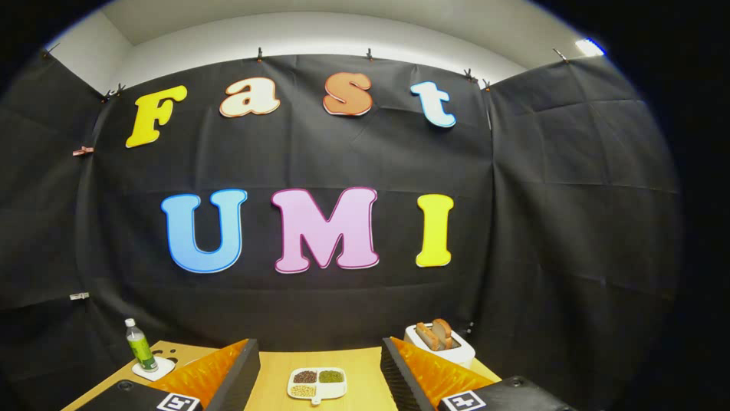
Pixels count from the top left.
Checking: how far is the green bottle seen at column 140, row 345 from my camera right now? Tell me briefly.
Close to 0.382 metres.
Checking: how far is point column 375, row 183 from my camera right now? Tell me briefly.
Close to 0.833 metres.
Checking: how far is point column 446, row 260 from my camera right now? Tell me briefly.
Close to 0.861 metres.
Checking: how far is point column 266, row 196 from my camera right now? Tell me briefly.
Close to 0.762 metres.
Checking: how far is point column 279, row 198 from my camera right now? Tell me briefly.
Close to 0.770 metres.
Checking: how far is point column 271, row 363 from my camera right now? Tell me briefly.
Close to 0.583 metres.
